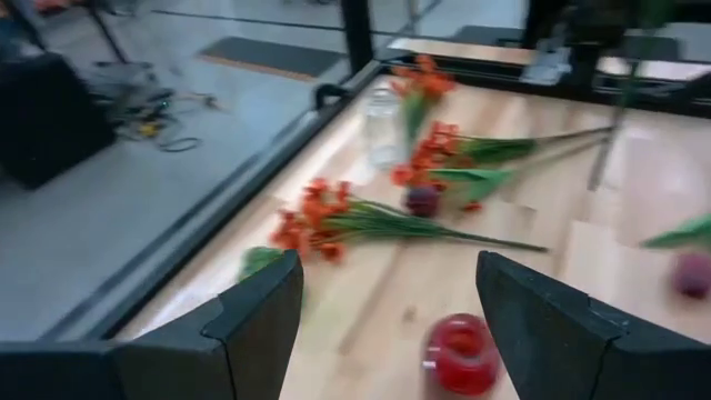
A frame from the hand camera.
Operator: Looking at this photo, what's the depth of the point at <24, 168>?
A. 1.01 meters B. 4.26 meters C. 8.75 meters D. 2.07 meters
Robot: D. 2.07 meters
Operator: Please report the distance between the lens and the point at <188, 157>.
A. 2.26 meters B. 4.47 meters
Robot: A. 2.26 meters
Operator: Not the pixel distance, the real one: how far is the point at <284, 29> from the point at <482, 181>?
A. 5.94 meters B. 14.67 meters C. 9.33 meters D. 3.78 meters
Robot: D. 3.78 meters
Operator: Which is at less depth: the point at <284, 29> or the point at <661, 169>?
A. the point at <661, 169> B. the point at <284, 29>
Robot: A. the point at <661, 169>
Operator: what's the real distance the point at <188, 157> to the point at <148, 172>
A. 0.25 meters B. 0.37 meters
Robot: A. 0.25 meters
